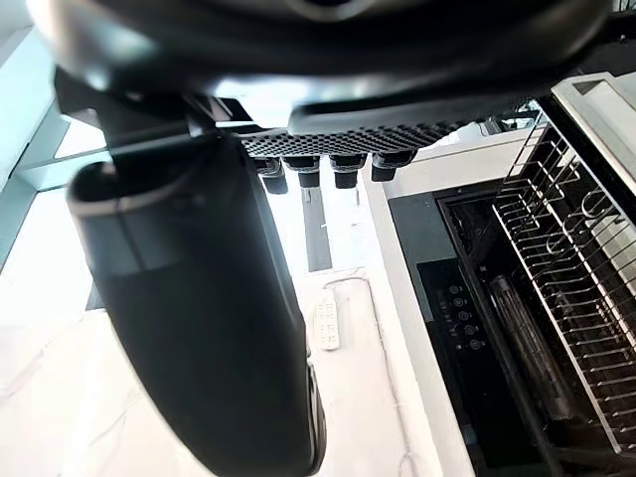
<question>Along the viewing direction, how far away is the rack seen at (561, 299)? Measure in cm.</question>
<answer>The camera is 52 cm from the rack seen at (561, 299).</answer>
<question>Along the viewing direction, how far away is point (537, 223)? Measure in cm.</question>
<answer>The camera is 59 cm from point (537, 223).</answer>
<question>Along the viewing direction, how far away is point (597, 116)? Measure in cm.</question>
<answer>The camera is 27 cm from point (597, 116).</answer>
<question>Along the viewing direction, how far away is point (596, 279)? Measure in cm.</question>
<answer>The camera is 51 cm from point (596, 279).</answer>
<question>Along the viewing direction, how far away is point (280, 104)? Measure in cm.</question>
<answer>The camera is 6 cm from point (280, 104).</answer>
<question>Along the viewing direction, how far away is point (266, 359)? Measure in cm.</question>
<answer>The camera is 6 cm from point (266, 359).</answer>
